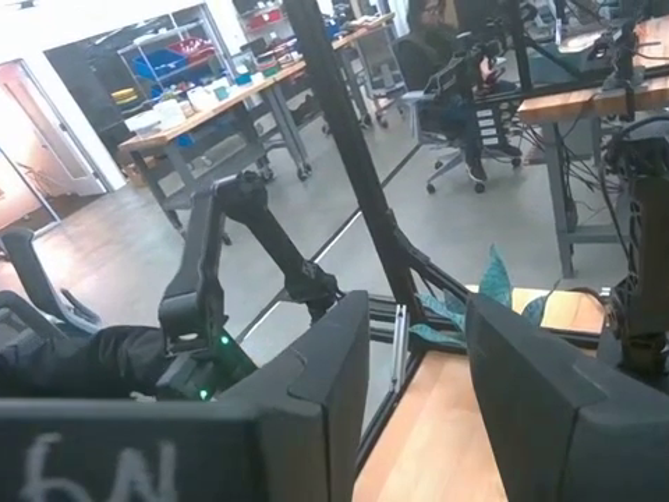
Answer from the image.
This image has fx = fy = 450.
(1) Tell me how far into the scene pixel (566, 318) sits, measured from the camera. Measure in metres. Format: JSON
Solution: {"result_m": 0.77}
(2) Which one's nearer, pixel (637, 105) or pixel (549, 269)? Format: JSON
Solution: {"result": "pixel (637, 105)"}
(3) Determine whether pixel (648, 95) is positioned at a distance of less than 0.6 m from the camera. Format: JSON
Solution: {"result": false}
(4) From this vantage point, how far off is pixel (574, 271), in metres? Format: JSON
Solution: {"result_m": 2.12}
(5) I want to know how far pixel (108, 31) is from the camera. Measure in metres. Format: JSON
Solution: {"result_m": 4.98}
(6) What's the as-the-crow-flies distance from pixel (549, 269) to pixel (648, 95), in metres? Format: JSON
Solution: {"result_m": 0.97}
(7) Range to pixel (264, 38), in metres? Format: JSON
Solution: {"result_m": 5.02}
